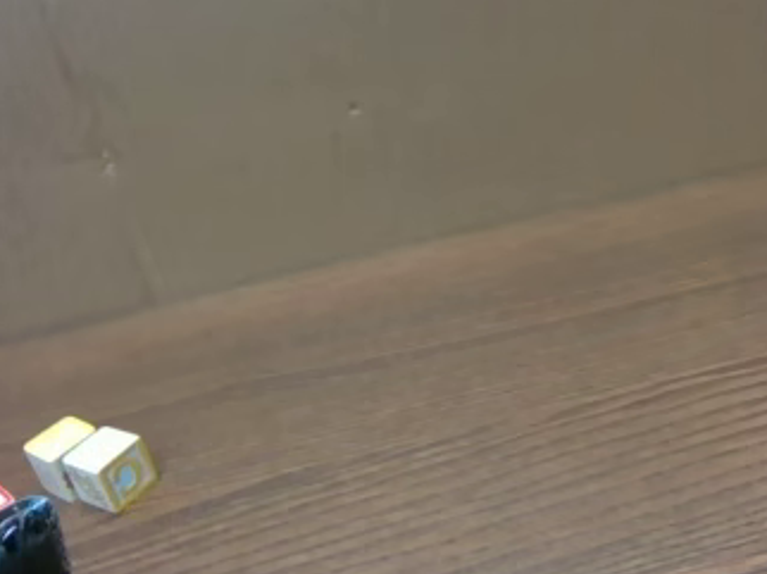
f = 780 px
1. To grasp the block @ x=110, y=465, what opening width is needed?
approx. 43 millimeters
